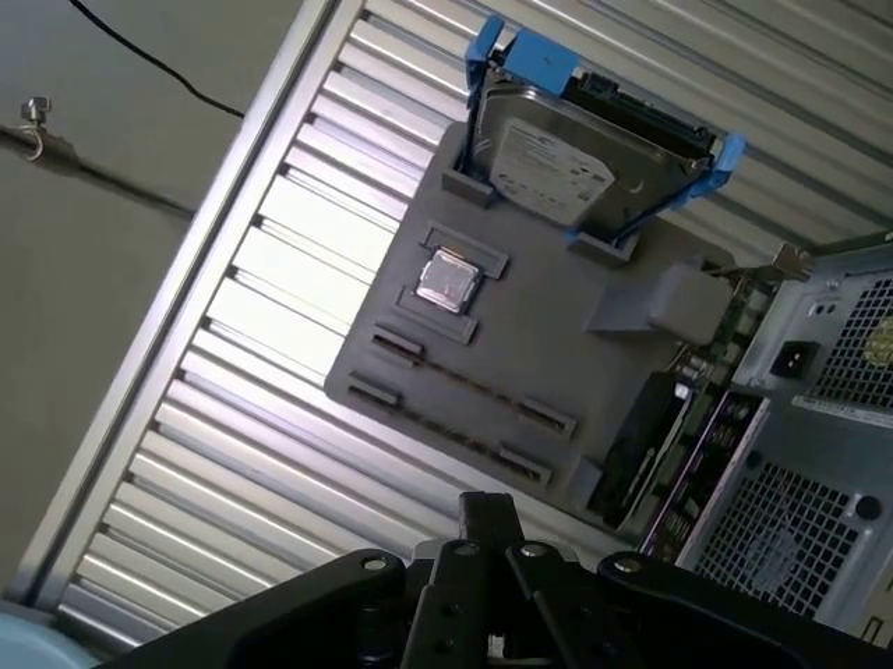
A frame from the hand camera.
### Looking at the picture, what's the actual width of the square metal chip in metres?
0.035 m.

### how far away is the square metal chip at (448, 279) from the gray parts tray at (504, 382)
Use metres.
0.078 m.

